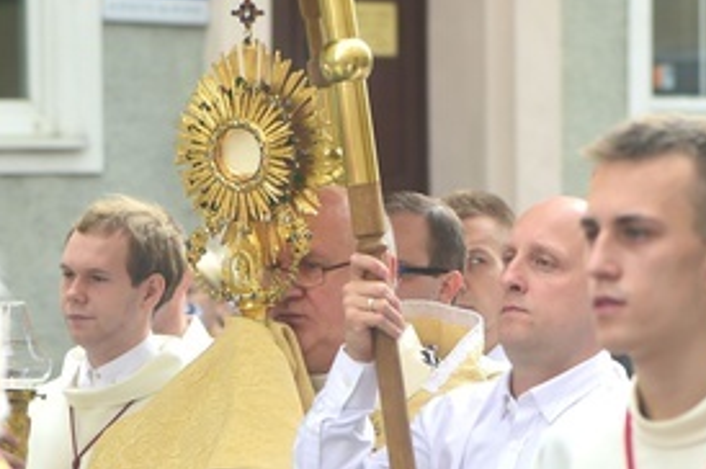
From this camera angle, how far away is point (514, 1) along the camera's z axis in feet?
89.9

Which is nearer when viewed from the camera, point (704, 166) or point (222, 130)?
point (704, 166)

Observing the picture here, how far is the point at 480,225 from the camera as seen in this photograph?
1602 centimetres

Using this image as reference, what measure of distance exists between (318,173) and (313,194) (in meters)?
0.04

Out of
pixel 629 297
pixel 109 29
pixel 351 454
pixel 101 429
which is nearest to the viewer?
pixel 629 297

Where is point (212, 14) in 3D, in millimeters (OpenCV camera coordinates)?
(-607, -952, 25068)

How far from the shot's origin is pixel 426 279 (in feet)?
47.0

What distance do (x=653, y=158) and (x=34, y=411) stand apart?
565 centimetres

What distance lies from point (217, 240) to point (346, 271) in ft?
1.87

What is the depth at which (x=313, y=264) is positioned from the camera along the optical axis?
37.8 ft

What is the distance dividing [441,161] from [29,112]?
3.79 metres

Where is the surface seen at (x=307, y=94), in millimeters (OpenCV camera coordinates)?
(-87, -271, 11197)

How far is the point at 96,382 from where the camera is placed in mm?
13883

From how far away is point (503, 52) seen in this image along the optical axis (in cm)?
2750

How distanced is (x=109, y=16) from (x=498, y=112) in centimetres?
347

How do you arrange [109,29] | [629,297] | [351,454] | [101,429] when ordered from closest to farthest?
[629,297]
[351,454]
[101,429]
[109,29]

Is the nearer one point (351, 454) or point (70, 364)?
point (351, 454)

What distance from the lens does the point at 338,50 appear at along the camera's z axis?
1043 cm

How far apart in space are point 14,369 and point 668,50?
17.3 m

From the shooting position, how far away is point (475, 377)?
12.1 meters

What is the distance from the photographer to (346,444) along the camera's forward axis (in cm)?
1066

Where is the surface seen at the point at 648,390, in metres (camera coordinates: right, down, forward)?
(0.41, 0.22, 8.06)

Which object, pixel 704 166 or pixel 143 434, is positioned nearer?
pixel 704 166
